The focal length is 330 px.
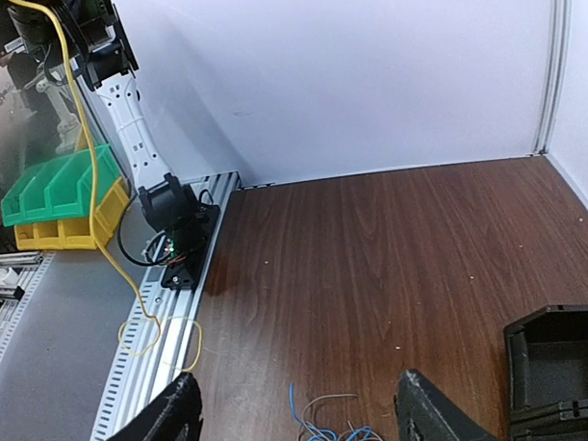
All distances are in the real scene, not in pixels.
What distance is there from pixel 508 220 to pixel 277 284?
397mm

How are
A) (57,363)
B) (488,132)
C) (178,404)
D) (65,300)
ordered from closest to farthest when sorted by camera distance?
1. (178,404)
2. (57,363)
3. (65,300)
4. (488,132)

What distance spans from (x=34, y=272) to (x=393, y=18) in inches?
37.90

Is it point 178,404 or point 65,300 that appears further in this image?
point 65,300

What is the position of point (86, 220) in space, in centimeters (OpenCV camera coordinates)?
(-45.3, 0.2, 61.5)

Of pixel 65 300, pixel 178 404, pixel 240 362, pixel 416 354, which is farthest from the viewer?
pixel 65 300

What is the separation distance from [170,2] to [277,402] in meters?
0.653

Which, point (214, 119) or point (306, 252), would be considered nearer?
point (306, 252)

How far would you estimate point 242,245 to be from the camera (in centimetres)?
56.2

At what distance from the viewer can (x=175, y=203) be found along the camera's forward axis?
476mm

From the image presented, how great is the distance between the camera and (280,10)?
19.00 inches

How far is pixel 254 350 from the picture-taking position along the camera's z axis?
0.411m

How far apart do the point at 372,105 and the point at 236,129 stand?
11.09 inches

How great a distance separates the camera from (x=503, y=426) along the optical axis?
0.263 metres

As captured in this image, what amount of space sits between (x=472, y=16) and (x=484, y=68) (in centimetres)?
10.9

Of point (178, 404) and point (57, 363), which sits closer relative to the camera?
point (178, 404)

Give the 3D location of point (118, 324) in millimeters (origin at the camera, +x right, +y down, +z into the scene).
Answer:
(-294, 176, 476)

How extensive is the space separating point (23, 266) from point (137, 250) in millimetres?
409

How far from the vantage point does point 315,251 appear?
20.34 inches

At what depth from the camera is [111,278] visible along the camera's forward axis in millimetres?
561

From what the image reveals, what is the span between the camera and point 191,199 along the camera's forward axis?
50.1 cm

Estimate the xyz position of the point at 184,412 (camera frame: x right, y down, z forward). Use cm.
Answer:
(-3.1, 5.5, 7.9)

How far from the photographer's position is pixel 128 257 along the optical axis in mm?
541
